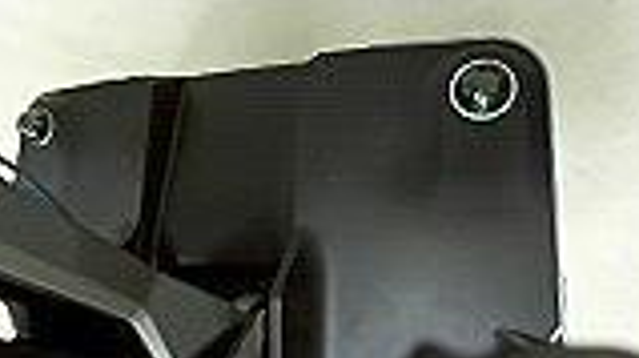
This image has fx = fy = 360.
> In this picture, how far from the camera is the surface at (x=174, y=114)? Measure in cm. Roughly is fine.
roughly 46 centimetres
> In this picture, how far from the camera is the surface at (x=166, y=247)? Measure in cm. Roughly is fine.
roughly 43 centimetres
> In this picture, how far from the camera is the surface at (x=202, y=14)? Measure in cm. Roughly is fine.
roughly 73 centimetres
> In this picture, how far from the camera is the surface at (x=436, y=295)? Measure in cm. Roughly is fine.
roughly 31 centimetres
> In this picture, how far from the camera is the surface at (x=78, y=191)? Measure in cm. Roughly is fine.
roughly 45 centimetres
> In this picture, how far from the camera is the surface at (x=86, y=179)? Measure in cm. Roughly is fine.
roughly 45 centimetres
